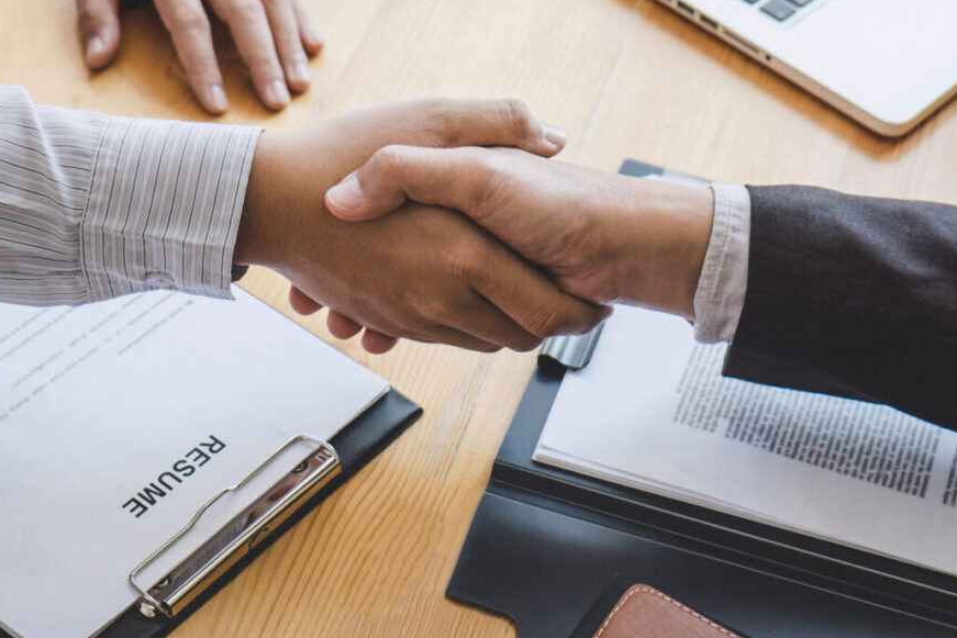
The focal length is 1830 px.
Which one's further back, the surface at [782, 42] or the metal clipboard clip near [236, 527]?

The surface at [782, 42].

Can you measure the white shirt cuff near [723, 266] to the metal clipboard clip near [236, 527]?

24.2cm.

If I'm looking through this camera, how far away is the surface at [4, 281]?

81.5cm.

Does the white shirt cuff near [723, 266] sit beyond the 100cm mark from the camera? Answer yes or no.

No.

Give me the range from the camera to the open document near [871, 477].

81.0cm.

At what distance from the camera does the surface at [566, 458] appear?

80.5cm.

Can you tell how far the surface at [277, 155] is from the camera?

85.8cm.

